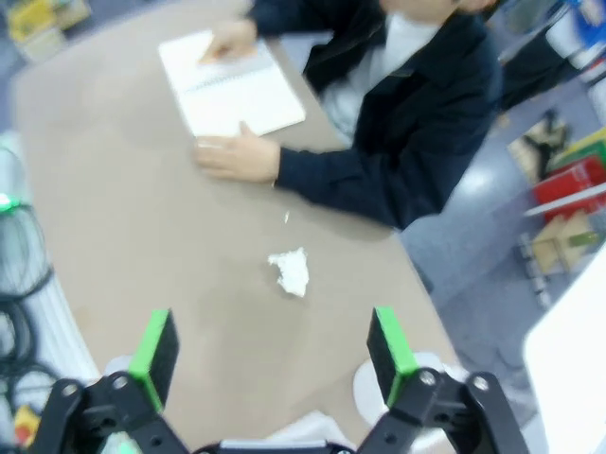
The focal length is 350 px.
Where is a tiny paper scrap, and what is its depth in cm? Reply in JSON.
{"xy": [291, 264], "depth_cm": 58.5}
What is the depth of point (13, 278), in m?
0.60
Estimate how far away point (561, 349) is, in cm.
68.3
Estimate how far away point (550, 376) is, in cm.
66.2
